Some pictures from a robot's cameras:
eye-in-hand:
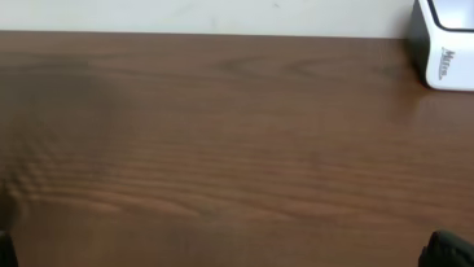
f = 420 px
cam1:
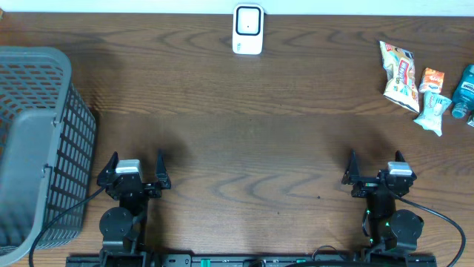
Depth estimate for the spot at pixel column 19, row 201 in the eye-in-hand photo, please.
31.9 cm.
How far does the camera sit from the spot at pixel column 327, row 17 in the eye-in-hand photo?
58.4 cm.
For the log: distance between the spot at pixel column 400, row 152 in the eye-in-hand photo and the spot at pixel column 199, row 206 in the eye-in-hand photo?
19.0 cm.
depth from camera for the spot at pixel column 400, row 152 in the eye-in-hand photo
38.6 cm.
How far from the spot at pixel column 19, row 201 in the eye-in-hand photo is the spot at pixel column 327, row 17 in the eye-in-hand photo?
45.0 cm.
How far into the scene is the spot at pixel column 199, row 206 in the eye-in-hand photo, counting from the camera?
32.4 cm.
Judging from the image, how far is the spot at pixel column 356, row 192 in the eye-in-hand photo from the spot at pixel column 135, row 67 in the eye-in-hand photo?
30.5 cm.
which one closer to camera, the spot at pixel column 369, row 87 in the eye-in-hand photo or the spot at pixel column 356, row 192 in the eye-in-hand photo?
The spot at pixel column 356, row 192 in the eye-in-hand photo.
